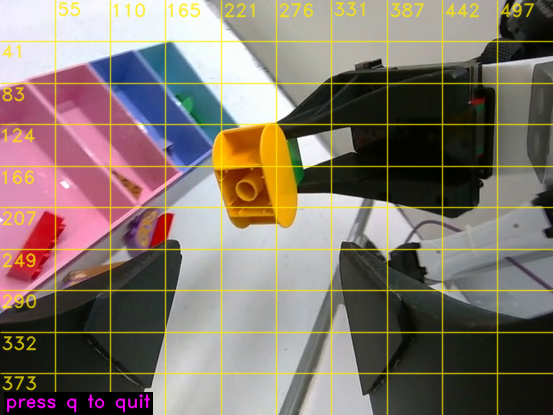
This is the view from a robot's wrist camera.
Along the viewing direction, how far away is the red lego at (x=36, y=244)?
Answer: Around 32 centimetres.
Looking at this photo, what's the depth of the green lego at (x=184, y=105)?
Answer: About 49 centimetres from the camera.
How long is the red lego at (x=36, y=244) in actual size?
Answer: Best guess, 7 centimetres.
